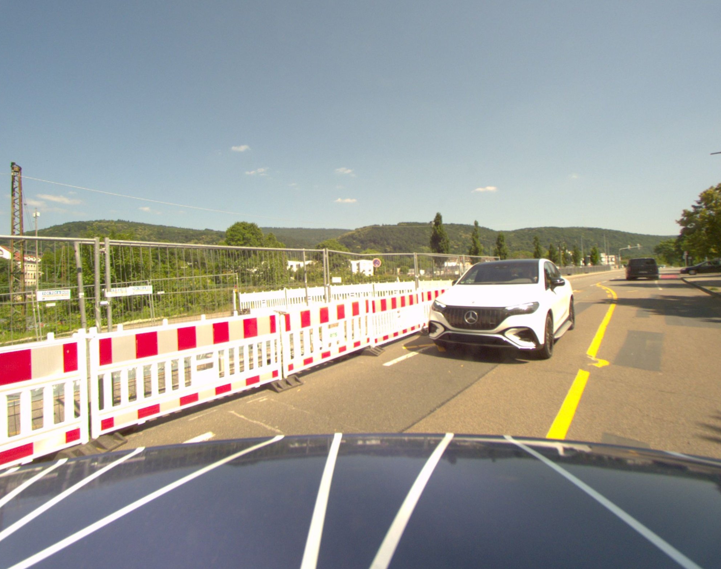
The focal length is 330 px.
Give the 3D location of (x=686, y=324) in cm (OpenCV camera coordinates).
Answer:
(838, 100, 919)

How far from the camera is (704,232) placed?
40.6 meters

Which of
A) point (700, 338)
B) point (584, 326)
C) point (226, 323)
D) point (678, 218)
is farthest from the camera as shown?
point (678, 218)

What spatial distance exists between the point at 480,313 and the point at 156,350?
4750 mm

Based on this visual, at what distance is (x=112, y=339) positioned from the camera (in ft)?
38.8

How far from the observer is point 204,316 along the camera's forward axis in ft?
55.2

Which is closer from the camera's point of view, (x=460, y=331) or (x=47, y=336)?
(x=460, y=331)

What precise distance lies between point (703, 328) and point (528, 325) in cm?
628

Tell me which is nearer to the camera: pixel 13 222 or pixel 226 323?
pixel 226 323

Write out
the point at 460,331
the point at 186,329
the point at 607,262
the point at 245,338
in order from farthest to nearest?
the point at 607,262
the point at 186,329
the point at 460,331
the point at 245,338

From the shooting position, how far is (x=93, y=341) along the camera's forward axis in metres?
11.8

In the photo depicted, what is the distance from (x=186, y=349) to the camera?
351cm

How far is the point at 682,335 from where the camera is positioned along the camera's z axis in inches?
301

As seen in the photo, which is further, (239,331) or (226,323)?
(226,323)

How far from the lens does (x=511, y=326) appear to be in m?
5.35

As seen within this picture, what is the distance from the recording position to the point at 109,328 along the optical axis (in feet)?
50.5

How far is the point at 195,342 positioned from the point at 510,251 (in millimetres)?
38080

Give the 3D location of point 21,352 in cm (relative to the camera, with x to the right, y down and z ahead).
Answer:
(-1218, 242, 1111)

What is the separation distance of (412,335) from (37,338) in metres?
16.0

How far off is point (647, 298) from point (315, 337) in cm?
1675

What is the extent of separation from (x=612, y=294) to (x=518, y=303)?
51.0 feet

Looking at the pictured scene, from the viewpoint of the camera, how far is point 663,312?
11069 mm

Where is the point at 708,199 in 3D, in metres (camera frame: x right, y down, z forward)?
(40.62, -10.15, 41.19)
